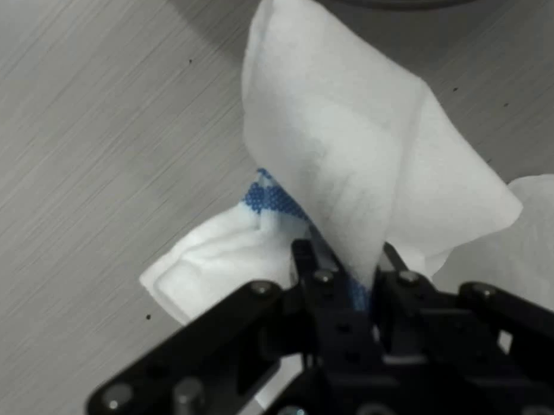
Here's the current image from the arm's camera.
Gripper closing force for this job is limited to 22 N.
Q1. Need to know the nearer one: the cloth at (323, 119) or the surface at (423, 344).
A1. The surface at (423, 344).

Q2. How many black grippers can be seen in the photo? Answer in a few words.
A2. One gripper

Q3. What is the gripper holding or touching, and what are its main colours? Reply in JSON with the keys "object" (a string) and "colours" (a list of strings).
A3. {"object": "cloth", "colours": ["white", "blue"]}

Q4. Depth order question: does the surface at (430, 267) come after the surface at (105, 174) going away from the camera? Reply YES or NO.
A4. NO.

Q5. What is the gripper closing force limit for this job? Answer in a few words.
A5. 22 N

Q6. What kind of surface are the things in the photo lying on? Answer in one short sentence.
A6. They are on a grey, brushed metal-looking surface.

